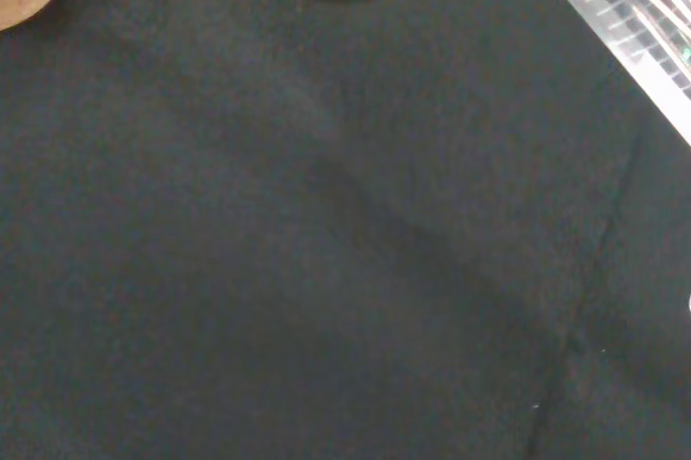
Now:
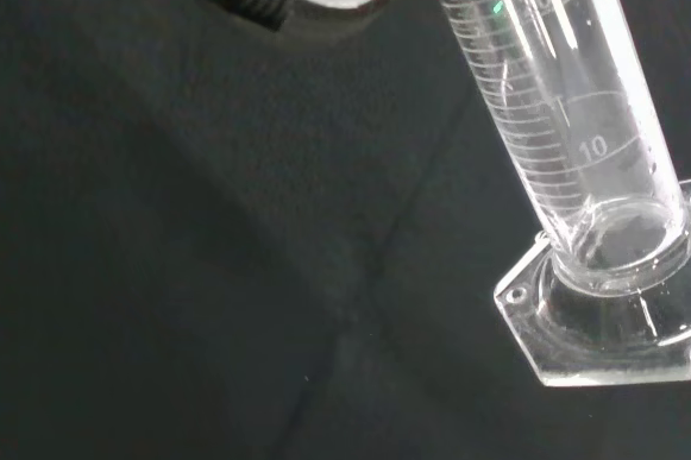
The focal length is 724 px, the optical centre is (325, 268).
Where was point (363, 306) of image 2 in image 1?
[588, 321]
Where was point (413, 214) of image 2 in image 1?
[625, 213]
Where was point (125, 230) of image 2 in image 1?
[314, 268]
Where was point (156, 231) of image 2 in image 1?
[345, 266]
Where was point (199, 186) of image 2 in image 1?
[380, 215]
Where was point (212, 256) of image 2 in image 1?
[407, 285]
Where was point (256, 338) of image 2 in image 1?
[472, 368]
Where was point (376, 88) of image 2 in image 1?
[551, 88]
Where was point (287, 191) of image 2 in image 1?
[474, 208]
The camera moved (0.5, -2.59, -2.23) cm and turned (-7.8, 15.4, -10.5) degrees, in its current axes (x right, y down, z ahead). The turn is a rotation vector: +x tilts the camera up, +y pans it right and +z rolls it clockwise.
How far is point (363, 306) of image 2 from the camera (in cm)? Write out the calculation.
In image 1: (588, 321)
Lens distortion: small
With the camera's turn undone = (588, 321) rotated by (7.8, -15.4, 10.5) degrees = (379, 249)
Disparity in y = 249 - 306 = -57 px
Pixels from centre = 249 - 268 = -19 px
Depth = (focal length · move down - pixels from centre · move ahead) / disparity = (724 · (-2.59) - (-19) · (-2.23)) / (-57) = (-1875.16 - 42.37) / (-57) = -1917.53 / (-57) = 33.6 cm
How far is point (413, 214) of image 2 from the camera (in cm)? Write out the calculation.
In image 1: (625, 213)
Lens distortion: small
With the camera's turn undone = (625, 213) rotated by (7.8, -15.4, 10.5) degrees = (432, 156)
Disparity in y = 156 - 214 = -58 px
Pixels from centre = 156 - 268 = -112 px
Depth = (focal length · move down - pixels from centre · move ahead) / disparity = (724 · (-2.59) - (-112) · (-2.23)) / (-58) = (-1875.16 - 249.76) / (-58) = -2124.92 / (-58) = 36.6 cm
